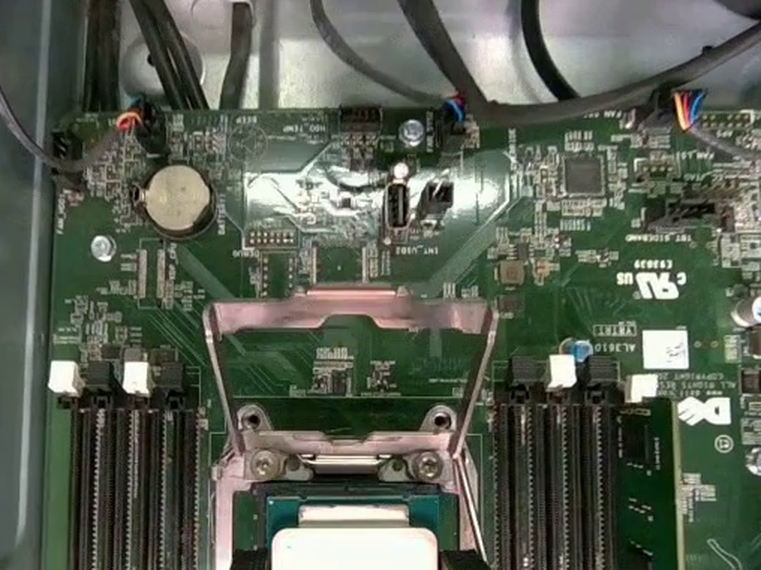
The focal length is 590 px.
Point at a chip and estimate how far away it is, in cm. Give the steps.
Location: (583, 169)
Edge pixels: (583, 156), (583, 193)
Size in the image = 193 − 156 = 37 px
Real size ≈ 1.2 cm
Depth = focal length × real size ÷ size in the image = 590 × 1.2 ÷ 37 = 19.1 cm
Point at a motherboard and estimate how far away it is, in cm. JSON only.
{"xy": [616, 397], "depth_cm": 16.6}
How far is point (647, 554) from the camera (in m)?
0.150
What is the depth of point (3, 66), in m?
0.158
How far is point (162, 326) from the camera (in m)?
0.179
